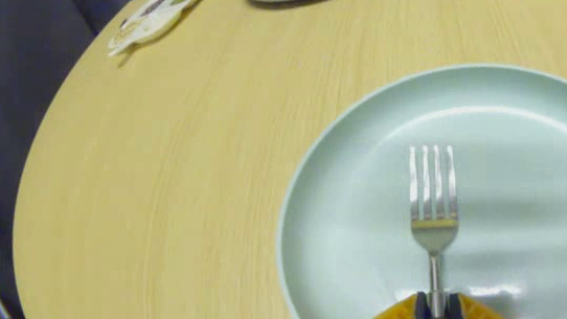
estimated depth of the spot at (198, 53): 34.4 centimetres.
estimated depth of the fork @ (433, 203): 15.4 centimetres.
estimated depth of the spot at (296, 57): 27.1 centimetres.
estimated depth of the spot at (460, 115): 17.0 centimetres.
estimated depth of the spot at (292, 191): 16.4 centimetres.
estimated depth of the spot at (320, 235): 16.2 centimetres.
